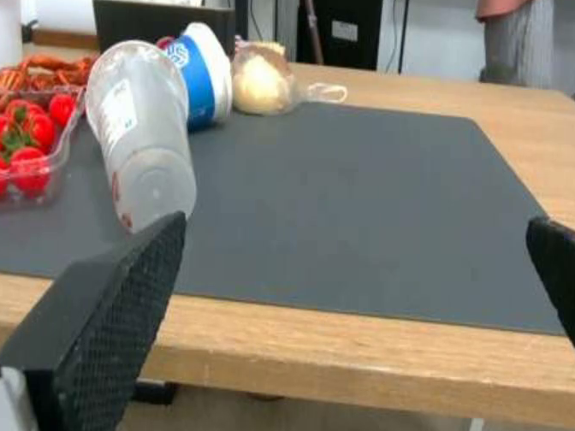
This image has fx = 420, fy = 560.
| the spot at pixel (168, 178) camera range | 28.6cm. |
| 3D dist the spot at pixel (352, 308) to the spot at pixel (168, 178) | 13.8cm. |
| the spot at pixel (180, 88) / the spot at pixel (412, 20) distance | 272.3cm. |
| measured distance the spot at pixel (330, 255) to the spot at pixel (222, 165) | 16.0cm. |
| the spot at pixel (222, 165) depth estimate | 40.7cm. |
